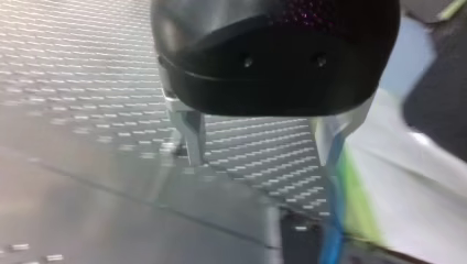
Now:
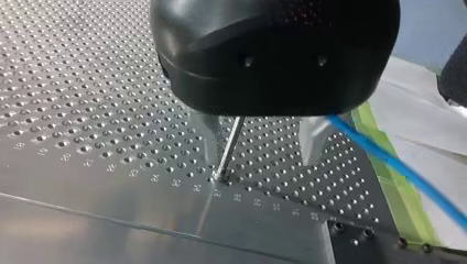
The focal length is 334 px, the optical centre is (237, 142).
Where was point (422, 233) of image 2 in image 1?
[366, 231]
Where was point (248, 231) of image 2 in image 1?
[198, 201]
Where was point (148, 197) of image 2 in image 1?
[100, 153]
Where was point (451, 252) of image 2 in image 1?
[393, 255]
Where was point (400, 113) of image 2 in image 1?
[363, 127]
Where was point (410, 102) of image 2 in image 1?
[374, 120]
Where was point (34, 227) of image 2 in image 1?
out of view
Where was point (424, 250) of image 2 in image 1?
[366, 247]
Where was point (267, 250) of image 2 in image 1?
[213, 221]
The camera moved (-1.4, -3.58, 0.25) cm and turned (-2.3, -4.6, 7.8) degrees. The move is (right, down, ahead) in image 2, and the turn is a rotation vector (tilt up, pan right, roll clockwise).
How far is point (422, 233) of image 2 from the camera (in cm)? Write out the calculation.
In image 1: (366, 231)
Lens distortion: small
Corrected for the turn = (366, 231) rotated by (2.3, 4.6, -7.8) degrees = (407, 199)
Shift in y = 199 − 233 = -34 px
Pixels from centre = 199 − 142 = 57 px
Depth = (focal length × move down − pixels from centre × move ahead) / shift = (334 × (-3.58) − 57 × 0.25) / (-34) = (-1195.72 − 14.25) / (-34) = -1209.97 / (-34) = 35.6 cm
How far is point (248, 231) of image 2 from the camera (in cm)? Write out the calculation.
In image 1: (198, 201)
Lens distortion: small
Corrected for the turn = (198, 201) rotated by (2.3, 4.6, -7.8) degrees = (232, 190)
Shift in y = 190 − 231 = -41 px
Pixels from centre = 190 − 142 = 48 px
Depth = (focal length × move down − pixels from centre × move ahead) / shift = (334 × (-3.58) − 48 × 0.25) / (-41) = (-1195.72 − 12) / (-41) = -1207.72 / (-41) = 29.5 cm
